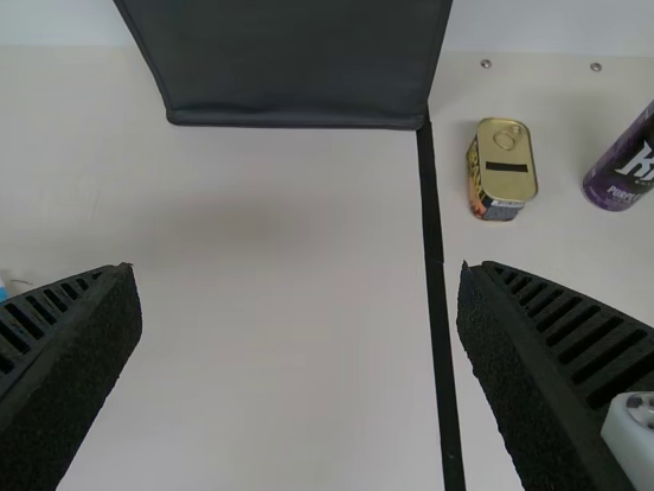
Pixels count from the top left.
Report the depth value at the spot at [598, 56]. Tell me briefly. The depth is 24 inches.
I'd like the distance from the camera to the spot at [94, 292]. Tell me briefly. About 4 inches.
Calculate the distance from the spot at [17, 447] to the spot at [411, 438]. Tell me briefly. Approximately 15 inches.
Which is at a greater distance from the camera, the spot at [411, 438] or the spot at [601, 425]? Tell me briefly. I'd go with the spot at [411, 438].
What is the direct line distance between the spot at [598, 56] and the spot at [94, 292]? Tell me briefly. Looks like 27 inches.
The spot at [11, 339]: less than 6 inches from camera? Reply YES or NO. YES.
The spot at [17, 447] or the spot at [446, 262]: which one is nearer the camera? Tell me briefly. The spot at [17, 447] is in front.
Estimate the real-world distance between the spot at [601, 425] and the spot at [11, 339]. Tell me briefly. approx 4 inches
